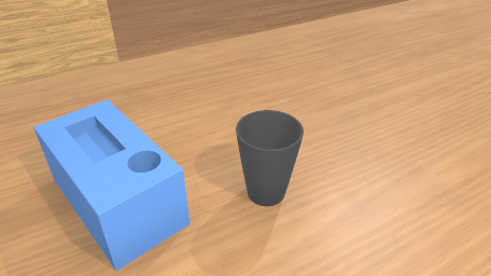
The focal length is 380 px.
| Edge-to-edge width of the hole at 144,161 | 2.6 cm |
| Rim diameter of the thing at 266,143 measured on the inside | 5.3 cm |
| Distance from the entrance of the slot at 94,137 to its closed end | 1.2 cm |
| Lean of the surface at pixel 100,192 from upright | 90° |
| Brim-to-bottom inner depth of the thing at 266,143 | 7.0 cm |
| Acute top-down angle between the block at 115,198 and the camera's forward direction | 42° |
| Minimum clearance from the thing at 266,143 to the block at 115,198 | 5.1 cm |
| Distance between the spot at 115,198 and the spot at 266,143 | 14.8 cm |
